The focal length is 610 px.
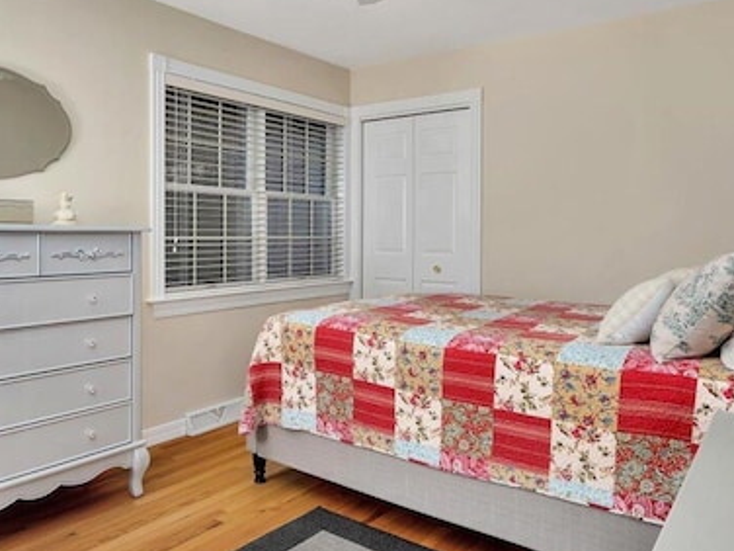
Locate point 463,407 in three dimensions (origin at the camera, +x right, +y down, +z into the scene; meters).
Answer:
(0.34, 0.47, 2.28)

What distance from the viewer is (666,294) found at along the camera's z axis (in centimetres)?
219

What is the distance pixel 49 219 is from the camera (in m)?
2.80

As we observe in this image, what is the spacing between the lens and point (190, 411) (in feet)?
11.7

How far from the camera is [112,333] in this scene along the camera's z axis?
102 inches

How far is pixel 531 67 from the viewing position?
3946 millimetres

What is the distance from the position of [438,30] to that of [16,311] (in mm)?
2912

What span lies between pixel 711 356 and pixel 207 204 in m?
2.74

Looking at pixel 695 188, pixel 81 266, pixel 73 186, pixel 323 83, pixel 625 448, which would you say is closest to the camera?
pixel 625 448

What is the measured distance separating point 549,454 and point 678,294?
67cm

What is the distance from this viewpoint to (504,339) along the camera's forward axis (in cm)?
234

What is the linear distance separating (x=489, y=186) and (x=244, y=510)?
259 centimetres

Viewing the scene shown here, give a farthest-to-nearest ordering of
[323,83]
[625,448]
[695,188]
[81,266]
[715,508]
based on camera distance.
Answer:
[323,83] → [695,188] → [81,266] → [625,448] → [715,508]

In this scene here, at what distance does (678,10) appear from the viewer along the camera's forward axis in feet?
11.4

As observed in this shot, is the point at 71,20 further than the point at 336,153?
No

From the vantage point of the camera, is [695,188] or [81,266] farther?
[695,188]

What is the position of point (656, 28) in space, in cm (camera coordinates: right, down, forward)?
(167, -143, 355)

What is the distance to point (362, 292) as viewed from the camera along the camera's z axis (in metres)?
4.87

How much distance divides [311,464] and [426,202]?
2309mm

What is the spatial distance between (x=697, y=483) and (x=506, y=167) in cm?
316

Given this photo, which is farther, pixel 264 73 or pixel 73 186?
pixel 264 73

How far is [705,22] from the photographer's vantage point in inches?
135

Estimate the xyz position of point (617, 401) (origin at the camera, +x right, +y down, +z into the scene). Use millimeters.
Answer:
(778, 387, 1999)
